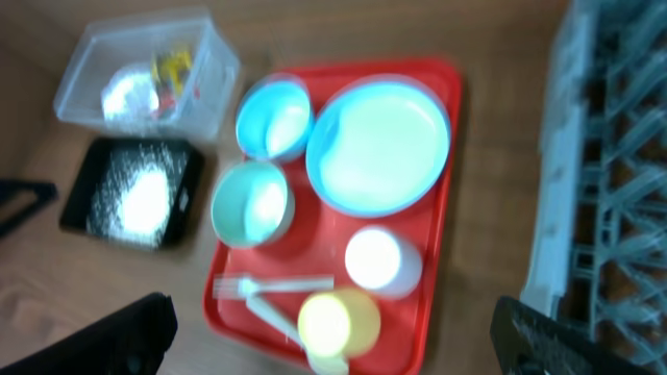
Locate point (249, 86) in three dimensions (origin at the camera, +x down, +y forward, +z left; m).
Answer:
(-0.170, 0.575, 0.138)

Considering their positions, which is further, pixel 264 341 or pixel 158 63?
pixel 158 63

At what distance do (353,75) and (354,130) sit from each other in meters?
0.093

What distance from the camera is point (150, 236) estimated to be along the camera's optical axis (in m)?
0.550

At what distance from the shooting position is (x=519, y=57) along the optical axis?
1.376 ft

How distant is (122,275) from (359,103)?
47.0 cm

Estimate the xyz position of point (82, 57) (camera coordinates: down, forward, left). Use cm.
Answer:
(-24.2, 62.8, 46.5)

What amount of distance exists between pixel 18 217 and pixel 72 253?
0.432m

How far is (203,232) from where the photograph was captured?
1.694 feet

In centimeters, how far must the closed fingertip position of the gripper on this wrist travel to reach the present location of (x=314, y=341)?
25.0

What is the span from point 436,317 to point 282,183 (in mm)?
242

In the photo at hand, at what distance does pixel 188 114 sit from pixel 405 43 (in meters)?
0.336

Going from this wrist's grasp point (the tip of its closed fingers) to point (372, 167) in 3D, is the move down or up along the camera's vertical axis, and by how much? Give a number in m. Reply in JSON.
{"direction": "up", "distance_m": 0.060}

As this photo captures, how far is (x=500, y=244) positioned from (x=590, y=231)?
0.268 ft

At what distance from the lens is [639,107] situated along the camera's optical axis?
0.308 m

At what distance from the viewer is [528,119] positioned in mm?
393

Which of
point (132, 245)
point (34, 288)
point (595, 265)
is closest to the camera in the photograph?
point (595, 265)

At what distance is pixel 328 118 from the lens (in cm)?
47.3

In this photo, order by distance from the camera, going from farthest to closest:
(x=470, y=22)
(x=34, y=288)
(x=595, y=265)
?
(x=34, y=288), (x=470, y=22), (x=595, y=265)

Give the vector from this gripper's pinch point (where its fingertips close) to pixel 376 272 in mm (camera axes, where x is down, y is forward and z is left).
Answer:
(47, 226, -44)

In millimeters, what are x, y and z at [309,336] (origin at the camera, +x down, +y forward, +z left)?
(144, 322, 21)

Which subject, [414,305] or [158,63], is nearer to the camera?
[414,305]

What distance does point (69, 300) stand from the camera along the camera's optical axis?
578 millimetres

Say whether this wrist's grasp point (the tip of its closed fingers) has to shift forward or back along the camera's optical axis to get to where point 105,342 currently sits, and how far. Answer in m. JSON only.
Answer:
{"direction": "back", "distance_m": 0.027}

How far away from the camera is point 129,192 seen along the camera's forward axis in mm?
600

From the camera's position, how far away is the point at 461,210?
38.9cm

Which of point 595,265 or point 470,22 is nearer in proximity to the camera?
point 595,265
